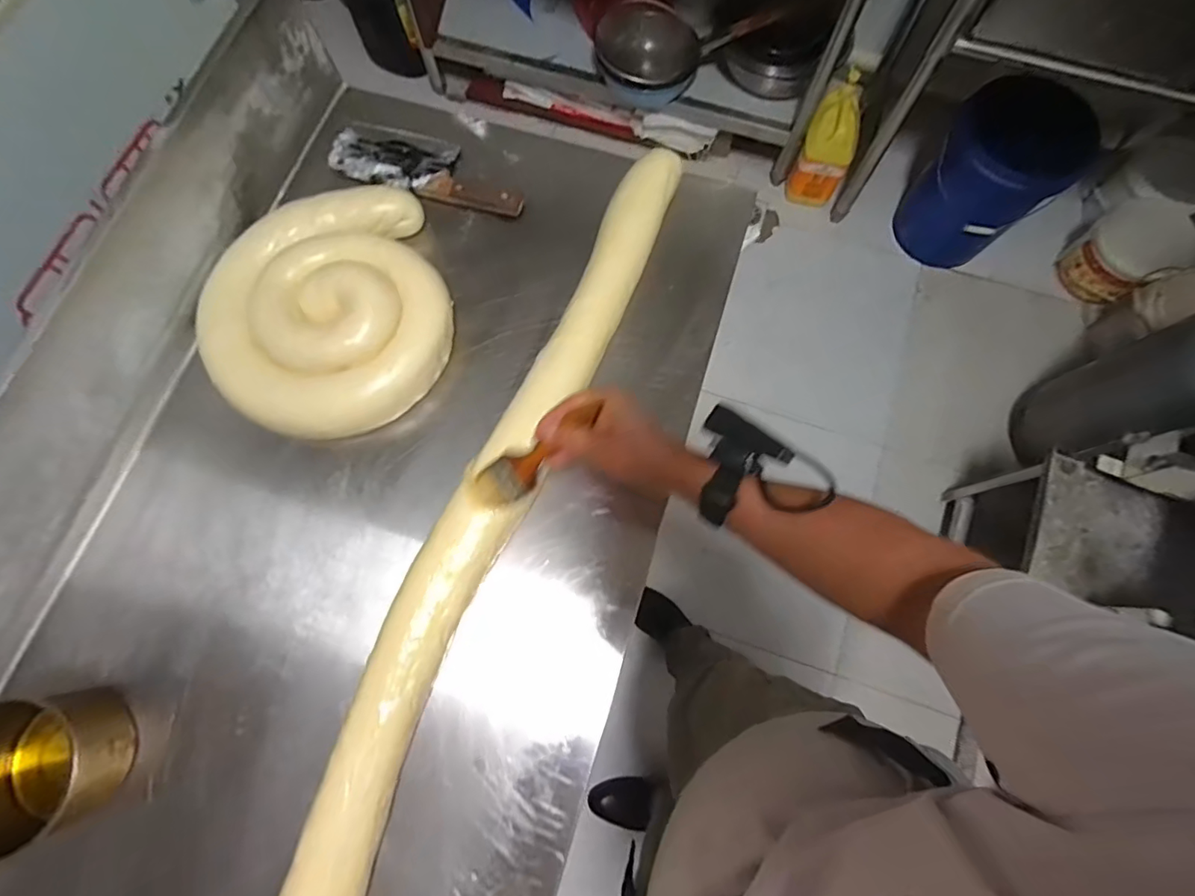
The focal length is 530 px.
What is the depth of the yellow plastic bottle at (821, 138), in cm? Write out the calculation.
Edges: (860, 70), (805, 205)
Actual size: about 40.7 cm
Apparent size = sqrt((860 - 805)^2 + (205 - 70)^2) = 146 px
Distance from the camera = focal length * actual size / apparent size = 530 * 40.7 / 146 = 147.7 cm
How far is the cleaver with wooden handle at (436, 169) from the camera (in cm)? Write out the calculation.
Edges: (331, 147), (522, 195)
Actual size: about 26.1 cm
Apparent size = sqrt((522 - 331)^2 + (195 - 147)^2) = 197 px
Distance from the camera = focal length * actual size / apparent size = 530 * 26.1 / 197 = 70.2 cm
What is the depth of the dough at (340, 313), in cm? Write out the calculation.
Edges: (196, 313), (453, 313)
Actual size: about 29.8 cm
Apparent size = 453 - 196 = 257 px
Distance from the camera = focal length * actual size / apparent size = 530 * 29.8 / 257 = 61.5 cm
